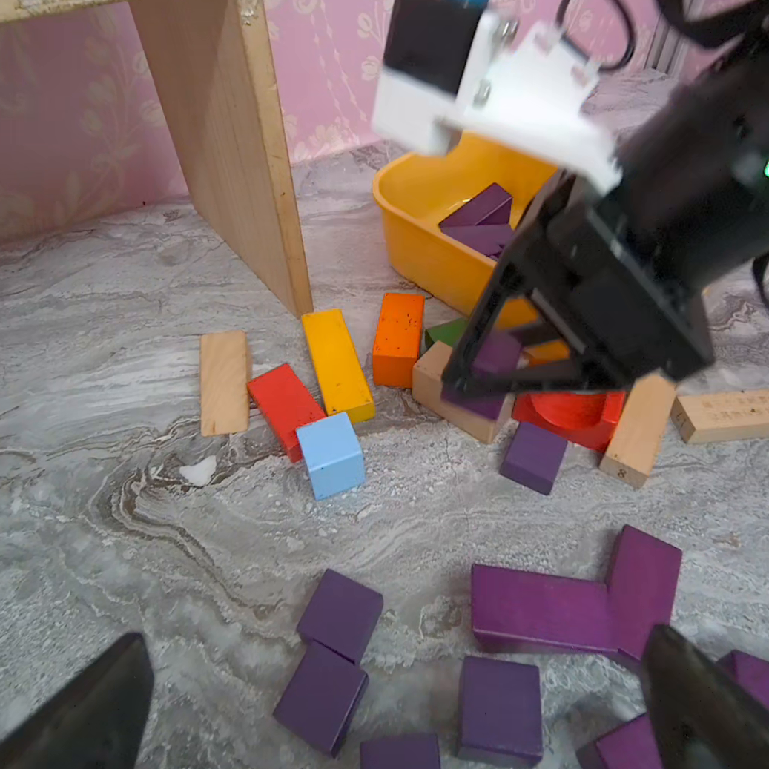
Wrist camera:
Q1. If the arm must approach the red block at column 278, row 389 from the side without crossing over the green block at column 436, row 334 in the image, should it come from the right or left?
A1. left

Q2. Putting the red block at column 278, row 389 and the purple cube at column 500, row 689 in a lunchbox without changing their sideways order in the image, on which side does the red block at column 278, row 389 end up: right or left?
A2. left

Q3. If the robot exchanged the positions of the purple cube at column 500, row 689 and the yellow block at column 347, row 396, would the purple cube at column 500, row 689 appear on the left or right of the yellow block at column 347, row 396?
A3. left

